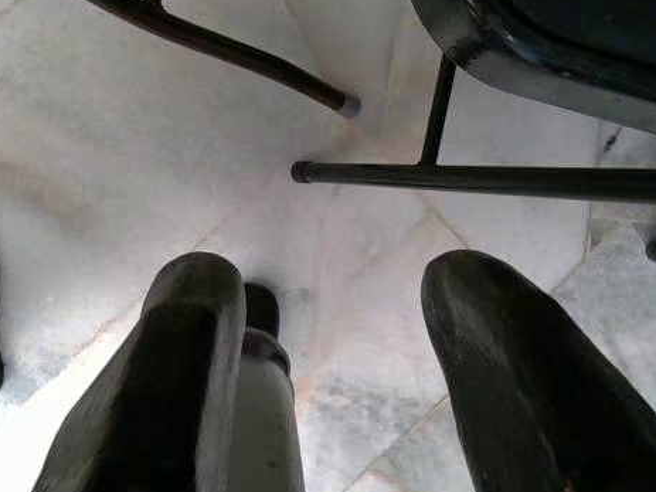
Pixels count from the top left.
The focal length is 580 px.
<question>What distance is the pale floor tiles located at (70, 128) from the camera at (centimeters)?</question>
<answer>60.6 centimeters.</answer>
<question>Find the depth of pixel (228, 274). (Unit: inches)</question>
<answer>4.0 inches.</answer>
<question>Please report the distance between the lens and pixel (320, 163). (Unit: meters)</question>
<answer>0.588 meters.</answer>
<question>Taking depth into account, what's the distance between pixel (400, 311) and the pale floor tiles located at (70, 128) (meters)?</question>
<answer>0.411 meters.</answer>
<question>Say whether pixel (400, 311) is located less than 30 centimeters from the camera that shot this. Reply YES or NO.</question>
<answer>NO.</answer>
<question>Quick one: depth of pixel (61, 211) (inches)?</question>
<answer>24.2 inches.</answer>
